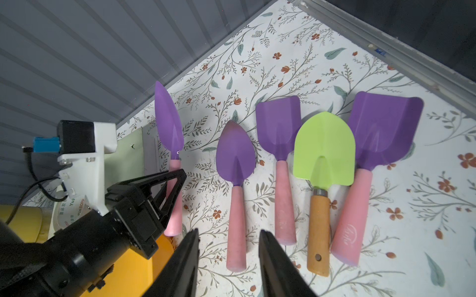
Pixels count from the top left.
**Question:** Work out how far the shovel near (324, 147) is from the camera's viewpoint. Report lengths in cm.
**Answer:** 23.7 cm.

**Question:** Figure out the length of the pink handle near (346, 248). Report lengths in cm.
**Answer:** 10.4 cm.

